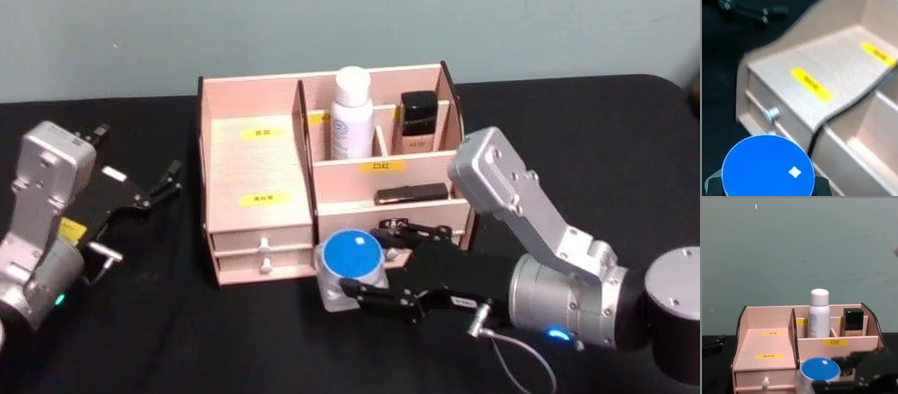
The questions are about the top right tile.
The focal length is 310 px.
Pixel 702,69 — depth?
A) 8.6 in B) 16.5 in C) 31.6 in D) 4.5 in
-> B)
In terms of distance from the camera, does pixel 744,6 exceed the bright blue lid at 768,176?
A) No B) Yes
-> B)
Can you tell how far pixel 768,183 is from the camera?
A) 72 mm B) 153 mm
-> B)
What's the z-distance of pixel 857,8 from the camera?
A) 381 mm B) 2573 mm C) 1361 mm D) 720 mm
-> A)
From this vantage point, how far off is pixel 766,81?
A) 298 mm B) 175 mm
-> A)
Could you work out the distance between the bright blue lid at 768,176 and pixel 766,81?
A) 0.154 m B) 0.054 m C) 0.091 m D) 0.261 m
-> A)
